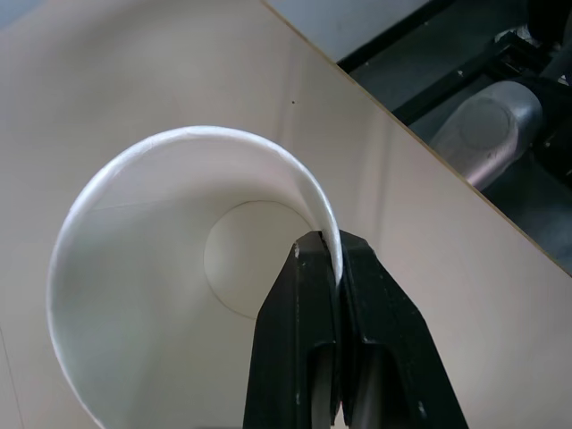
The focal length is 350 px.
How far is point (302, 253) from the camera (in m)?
0.07
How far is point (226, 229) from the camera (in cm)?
14.3
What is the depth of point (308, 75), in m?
0.33
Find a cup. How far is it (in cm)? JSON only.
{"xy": [180, 283], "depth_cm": 12.8}
